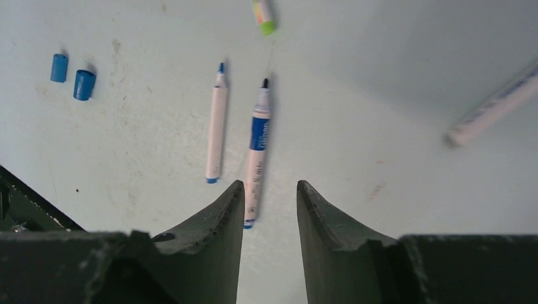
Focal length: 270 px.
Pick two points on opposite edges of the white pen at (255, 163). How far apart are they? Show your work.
Real size ≈ 14.3 cm
Opposite edges: (247, 229), (266, 78)
Size in pixels = √((266 - 247)² + (229 - 78)²) = 152 px
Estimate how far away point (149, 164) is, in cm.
30.0
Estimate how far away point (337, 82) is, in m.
0.204
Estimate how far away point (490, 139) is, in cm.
17.8
